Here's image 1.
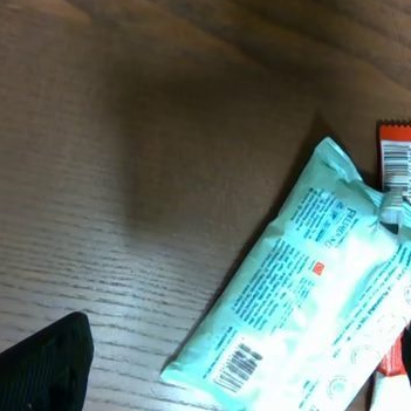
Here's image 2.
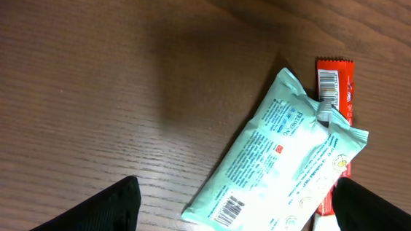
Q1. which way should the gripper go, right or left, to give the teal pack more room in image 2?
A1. left

